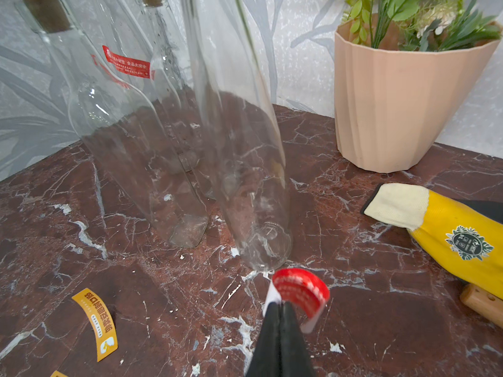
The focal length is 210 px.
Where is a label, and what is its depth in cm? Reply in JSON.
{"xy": [89, 301], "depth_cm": 24.8}
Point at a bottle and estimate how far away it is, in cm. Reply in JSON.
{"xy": [114, 121], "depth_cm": 18.2}
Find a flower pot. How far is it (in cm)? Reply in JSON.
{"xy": [399, 92], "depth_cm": 25.6}
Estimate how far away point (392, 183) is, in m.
0.33
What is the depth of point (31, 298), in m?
0.28
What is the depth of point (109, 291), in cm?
27.6
